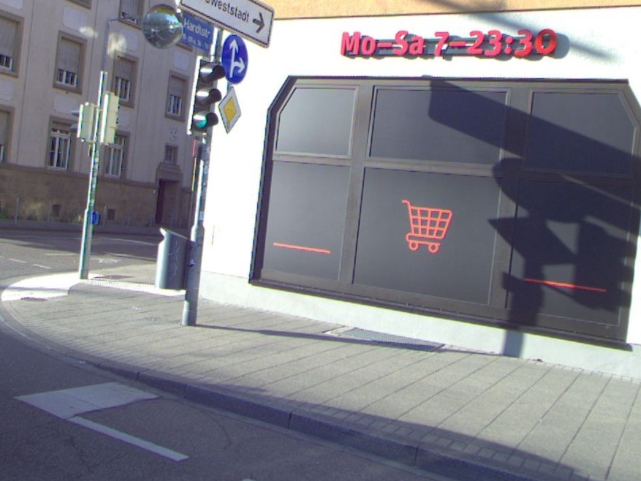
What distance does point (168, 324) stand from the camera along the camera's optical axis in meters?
8.75

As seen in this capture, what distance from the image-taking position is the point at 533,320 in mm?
8929

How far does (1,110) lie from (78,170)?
4.56 meters

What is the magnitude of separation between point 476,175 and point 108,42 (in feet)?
83.2

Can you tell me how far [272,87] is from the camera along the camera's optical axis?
10393 millimetres

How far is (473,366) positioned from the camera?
814 cm

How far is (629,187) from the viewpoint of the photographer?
8503mm

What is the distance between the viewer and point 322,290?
10072 mm

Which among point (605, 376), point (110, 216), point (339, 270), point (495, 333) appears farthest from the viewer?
point (110, 216)

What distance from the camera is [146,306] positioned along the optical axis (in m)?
9.87

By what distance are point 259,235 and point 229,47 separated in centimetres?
295

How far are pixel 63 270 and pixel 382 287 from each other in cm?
721

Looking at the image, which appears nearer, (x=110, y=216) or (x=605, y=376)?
(x=605, y=376)

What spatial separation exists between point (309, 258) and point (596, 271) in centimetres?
369

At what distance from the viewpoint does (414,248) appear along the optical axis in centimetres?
950

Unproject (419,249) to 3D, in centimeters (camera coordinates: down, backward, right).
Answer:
(11, -953, 127)

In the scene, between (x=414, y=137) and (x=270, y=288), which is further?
(x=270, y=288)

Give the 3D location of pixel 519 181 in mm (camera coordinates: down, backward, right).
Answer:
(-697, -9006, 2407)

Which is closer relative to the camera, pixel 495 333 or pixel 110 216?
pixel 495 333

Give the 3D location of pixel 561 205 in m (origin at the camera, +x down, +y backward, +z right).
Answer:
(-0.40, -8.82, 2.85)

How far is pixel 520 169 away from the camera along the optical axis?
901 centimetres

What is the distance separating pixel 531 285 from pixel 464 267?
82 centimetres

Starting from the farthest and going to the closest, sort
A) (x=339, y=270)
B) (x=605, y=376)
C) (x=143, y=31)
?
(x=339, y=270), (x=605, y=376), (x=143, y=31)
